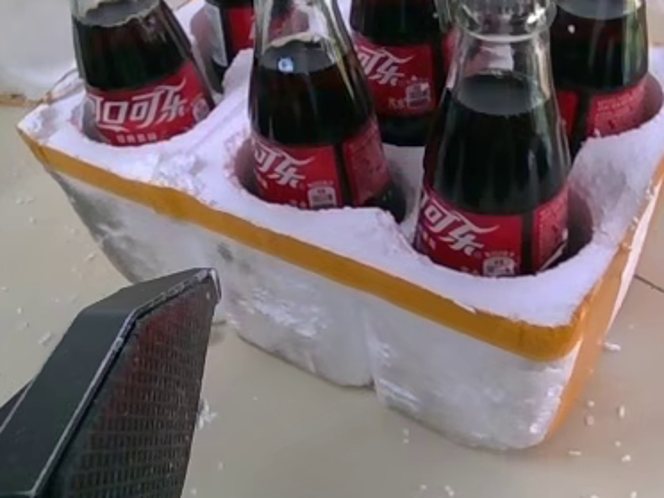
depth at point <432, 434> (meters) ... 0.291
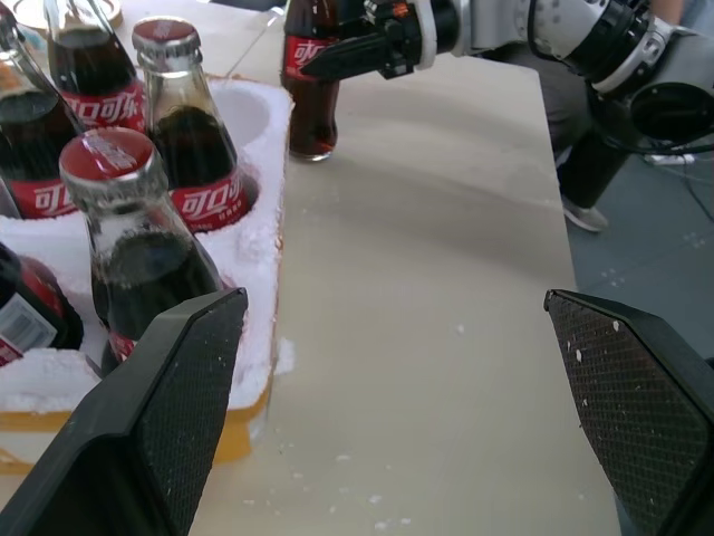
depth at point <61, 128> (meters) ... 0.218
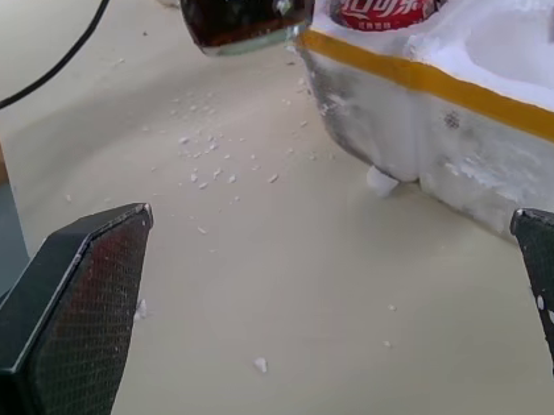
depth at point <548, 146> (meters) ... 0.211
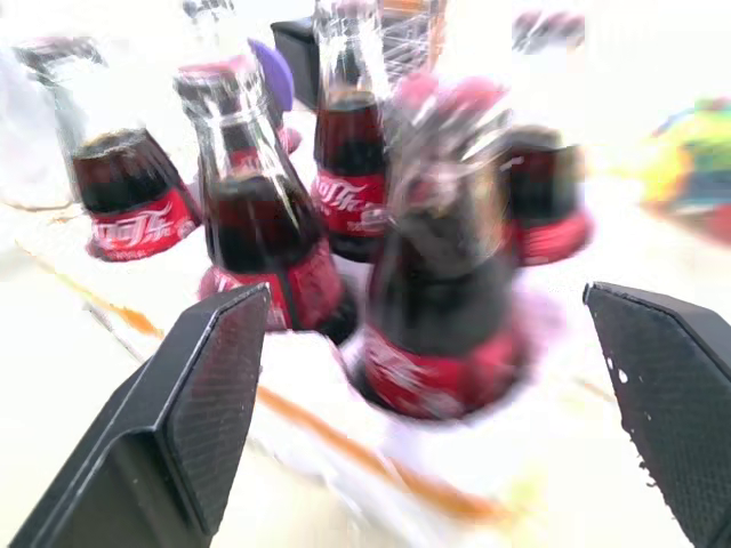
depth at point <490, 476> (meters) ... 0.115
